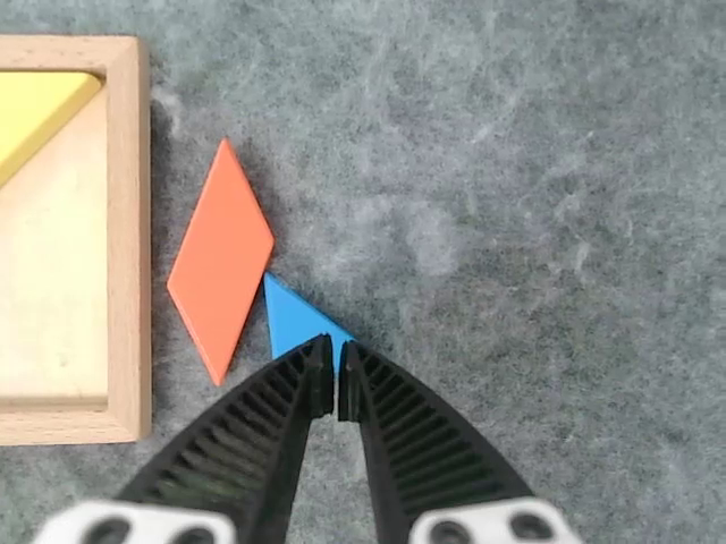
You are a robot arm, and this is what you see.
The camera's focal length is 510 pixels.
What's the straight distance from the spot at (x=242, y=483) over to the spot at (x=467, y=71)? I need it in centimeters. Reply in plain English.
About 14.1 centimetres apart.
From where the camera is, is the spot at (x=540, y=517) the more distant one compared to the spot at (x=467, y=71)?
no
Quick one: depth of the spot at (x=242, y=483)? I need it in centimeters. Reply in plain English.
Roughly 8.4 centimetres from the viewpoint.
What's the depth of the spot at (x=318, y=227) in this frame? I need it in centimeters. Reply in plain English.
Estimated at 16.6 centimetres.
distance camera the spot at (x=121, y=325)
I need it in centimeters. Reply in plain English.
Estimated at 15.3 centimetres.
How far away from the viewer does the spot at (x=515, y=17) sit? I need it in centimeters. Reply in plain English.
That's 16.9 centimetres.
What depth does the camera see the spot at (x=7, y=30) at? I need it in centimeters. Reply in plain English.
15.9 centimetres.
